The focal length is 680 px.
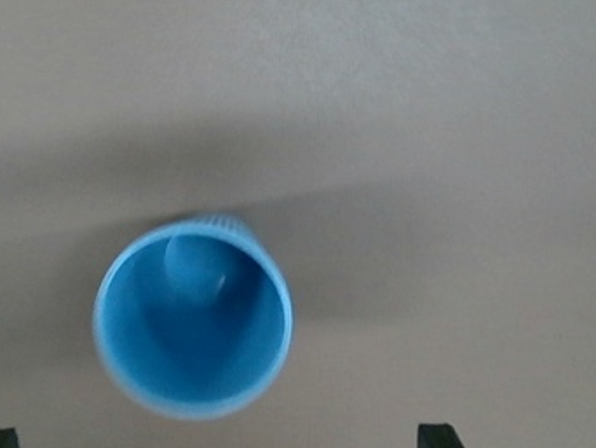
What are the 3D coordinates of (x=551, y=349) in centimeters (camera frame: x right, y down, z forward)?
(14.8, 7.3, 40.6)

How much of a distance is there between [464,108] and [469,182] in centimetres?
4.1

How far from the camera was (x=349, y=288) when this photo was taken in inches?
15.50

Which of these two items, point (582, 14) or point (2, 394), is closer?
point (582, 14)

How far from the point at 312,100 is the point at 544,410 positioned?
231 millimetres

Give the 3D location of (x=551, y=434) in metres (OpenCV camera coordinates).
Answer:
(0.152, 0.126, 0.417)

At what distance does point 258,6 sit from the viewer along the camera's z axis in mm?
360

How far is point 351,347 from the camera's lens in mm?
401

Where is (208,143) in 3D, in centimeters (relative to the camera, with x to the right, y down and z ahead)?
(-5.0, -4.5, 37.3)

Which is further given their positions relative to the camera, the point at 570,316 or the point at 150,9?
the point at 570,316

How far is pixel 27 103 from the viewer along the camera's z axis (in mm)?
365

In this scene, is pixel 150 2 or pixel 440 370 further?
pixel 440 370

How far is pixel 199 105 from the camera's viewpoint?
36.9 centimetres

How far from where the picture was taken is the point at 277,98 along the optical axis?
370 mm

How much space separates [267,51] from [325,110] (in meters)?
0.045

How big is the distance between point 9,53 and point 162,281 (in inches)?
6.01

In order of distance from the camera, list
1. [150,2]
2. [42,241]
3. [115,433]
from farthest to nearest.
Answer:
[115,433]
[42,241]
[150,2]

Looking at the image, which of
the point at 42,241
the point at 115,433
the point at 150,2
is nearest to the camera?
the point at 150,2

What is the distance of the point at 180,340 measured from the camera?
35.9 cm

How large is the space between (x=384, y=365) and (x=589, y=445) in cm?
13.6

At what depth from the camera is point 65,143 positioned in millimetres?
370

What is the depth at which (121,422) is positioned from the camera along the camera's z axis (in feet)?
1.327

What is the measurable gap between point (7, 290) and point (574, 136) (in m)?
0.334
